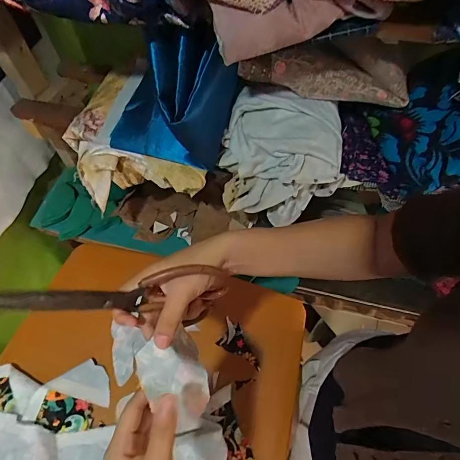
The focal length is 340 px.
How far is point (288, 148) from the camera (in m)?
0.50
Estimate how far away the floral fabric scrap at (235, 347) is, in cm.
57.6
